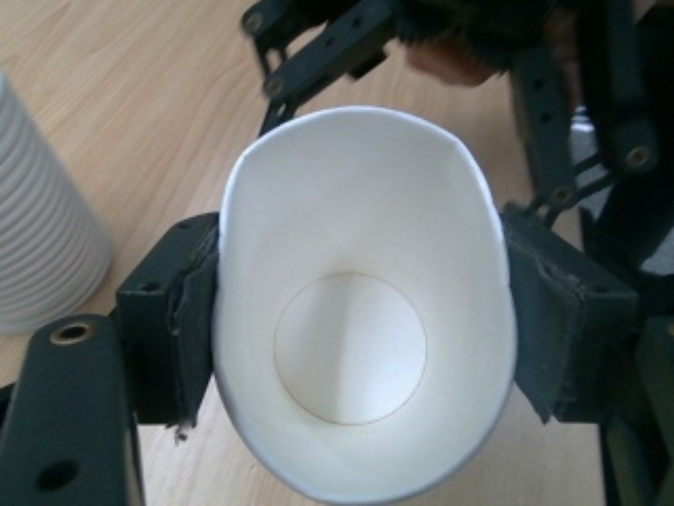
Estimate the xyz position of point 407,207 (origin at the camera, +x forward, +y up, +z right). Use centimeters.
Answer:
(12.0, 1.2, 1.8)

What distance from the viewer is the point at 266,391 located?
0.104 metres

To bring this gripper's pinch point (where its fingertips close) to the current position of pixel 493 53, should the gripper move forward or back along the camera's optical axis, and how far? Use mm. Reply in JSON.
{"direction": "forward", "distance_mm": 32}

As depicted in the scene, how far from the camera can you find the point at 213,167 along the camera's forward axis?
0.866 ft

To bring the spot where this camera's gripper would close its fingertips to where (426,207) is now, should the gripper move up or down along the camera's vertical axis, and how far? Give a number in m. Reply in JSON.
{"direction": "up", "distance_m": 0.019}

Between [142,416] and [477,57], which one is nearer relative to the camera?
[142,416]

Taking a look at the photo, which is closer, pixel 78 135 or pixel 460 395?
pixel 460 395

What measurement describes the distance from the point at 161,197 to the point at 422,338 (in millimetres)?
182

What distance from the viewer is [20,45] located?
0.323 m

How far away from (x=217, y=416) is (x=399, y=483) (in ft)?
0.414

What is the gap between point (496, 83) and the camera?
0.315 meters

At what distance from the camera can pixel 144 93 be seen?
0.297 m

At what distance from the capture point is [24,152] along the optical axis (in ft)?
0.525

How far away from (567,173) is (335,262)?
7.6 centimetres

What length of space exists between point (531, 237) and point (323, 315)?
0.203 feet

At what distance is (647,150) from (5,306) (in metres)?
0.240

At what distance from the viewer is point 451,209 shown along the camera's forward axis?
10.9cm

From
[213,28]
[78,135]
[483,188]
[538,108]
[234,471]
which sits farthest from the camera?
[213,28]

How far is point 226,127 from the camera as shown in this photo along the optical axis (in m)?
0.283

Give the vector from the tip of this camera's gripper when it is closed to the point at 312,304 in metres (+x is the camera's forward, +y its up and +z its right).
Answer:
(0.021, -0.008, -0.014)

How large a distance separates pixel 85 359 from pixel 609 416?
0.085 meters

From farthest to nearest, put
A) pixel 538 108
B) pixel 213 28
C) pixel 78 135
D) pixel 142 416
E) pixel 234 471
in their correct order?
1. pixel 213 28
2. pixel 78 135
3. pixel 234 471
4. pixel 538 108
5. pixel 142 416

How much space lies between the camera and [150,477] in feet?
0.573

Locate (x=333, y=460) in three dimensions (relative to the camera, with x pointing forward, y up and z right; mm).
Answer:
(92, -42, -1)

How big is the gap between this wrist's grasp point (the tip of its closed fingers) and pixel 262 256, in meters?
0.027

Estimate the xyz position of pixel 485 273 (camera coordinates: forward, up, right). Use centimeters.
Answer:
(10.1, -0.4, 3.2)

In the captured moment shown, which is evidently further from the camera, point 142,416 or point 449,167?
point 449,167
